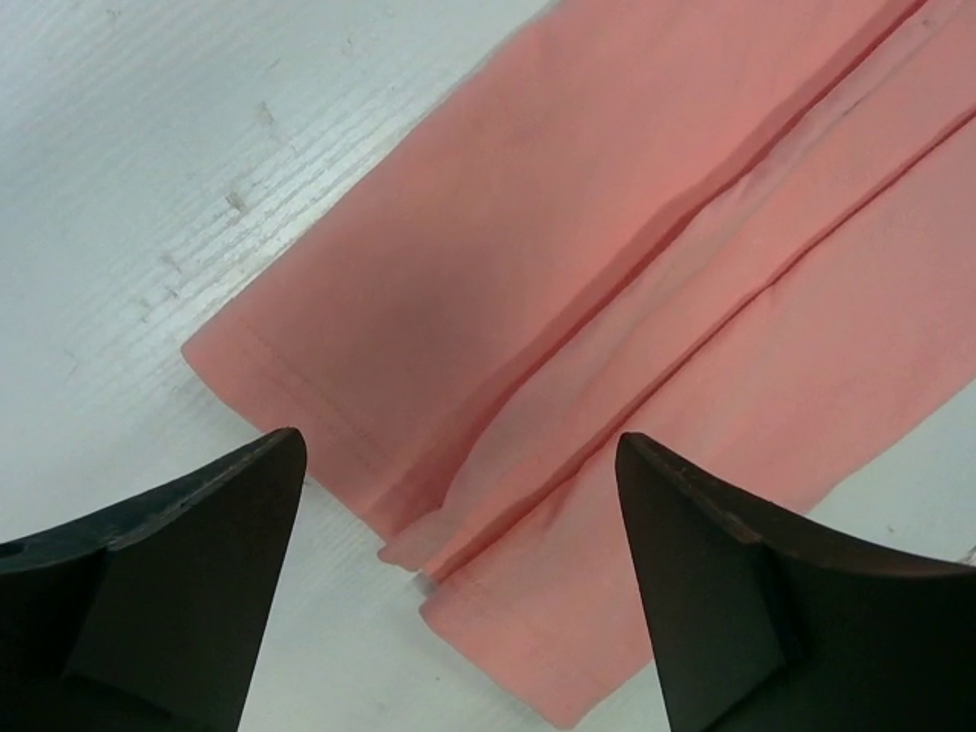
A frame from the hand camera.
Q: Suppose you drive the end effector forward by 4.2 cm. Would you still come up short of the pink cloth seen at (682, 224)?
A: Yep.
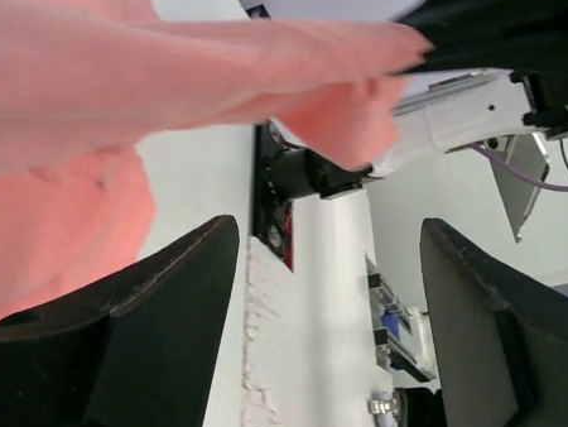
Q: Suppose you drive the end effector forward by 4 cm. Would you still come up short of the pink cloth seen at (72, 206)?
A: Yep.
